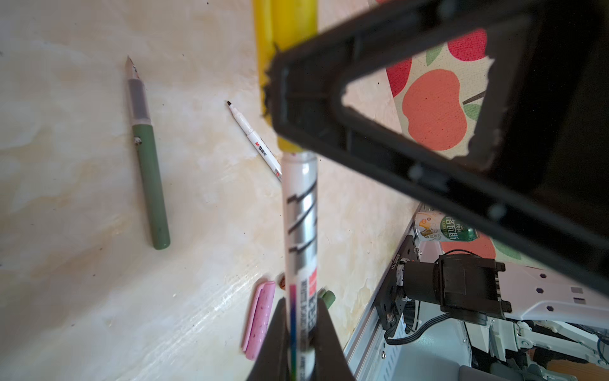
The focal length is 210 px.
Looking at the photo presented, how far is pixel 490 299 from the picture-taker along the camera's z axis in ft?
0.964

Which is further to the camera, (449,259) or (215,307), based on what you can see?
(449,259)

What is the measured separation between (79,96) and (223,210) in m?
0.114

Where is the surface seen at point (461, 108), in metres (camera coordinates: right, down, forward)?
(0.386, -0.172, 0.508)

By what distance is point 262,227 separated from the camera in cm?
21.2

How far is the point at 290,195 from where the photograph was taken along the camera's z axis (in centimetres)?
5.8

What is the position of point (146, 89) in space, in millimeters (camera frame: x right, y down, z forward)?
(-114, -67, 158)

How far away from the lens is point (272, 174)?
0.230 metres

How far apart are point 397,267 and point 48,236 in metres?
0.436

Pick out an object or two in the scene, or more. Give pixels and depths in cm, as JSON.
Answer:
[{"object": "white-barrelled pen", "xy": [299, 211], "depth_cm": 5.8}]

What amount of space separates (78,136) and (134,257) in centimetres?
7.8

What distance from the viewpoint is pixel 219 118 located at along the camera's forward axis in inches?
7.68

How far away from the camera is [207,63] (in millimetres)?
194

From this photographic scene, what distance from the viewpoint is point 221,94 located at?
0.200m

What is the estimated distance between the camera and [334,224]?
0.969ft

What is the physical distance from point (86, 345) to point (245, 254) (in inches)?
4.20

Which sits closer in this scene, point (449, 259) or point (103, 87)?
point (103, 87)

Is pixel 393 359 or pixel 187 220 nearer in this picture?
pixel 187 220
